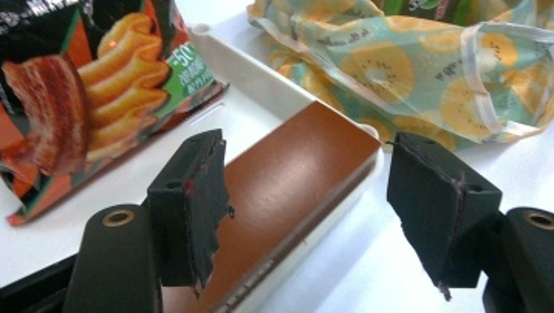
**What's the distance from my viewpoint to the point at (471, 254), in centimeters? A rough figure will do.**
8 centimeters

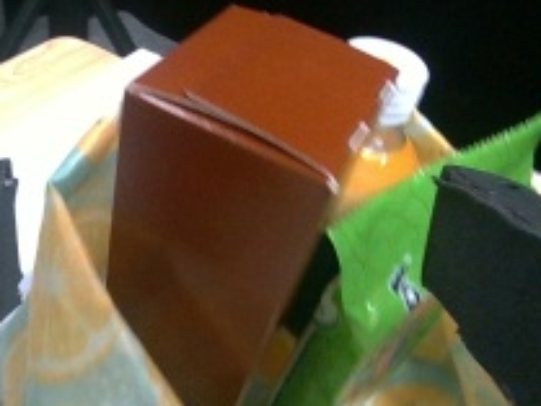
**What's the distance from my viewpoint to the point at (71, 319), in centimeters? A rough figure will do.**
13 centimeters

